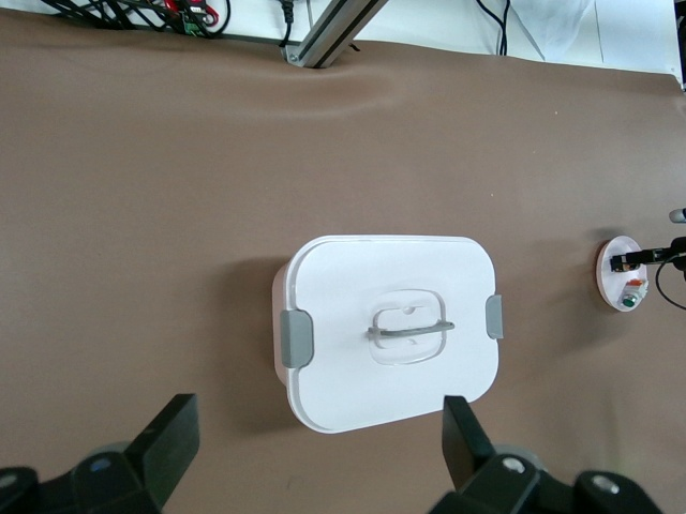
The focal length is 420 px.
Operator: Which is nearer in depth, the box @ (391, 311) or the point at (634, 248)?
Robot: The box @ (391, 311).
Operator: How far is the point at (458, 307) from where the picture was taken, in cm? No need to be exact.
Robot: Around 58 cm.
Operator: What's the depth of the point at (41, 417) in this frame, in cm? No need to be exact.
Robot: Around 49 cm.
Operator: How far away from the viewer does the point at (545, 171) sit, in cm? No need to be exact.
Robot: Around 90 cm.
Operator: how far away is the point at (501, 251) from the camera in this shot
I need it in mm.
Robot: Around 834 mm.
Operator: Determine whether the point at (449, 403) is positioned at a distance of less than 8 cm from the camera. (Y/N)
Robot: N.
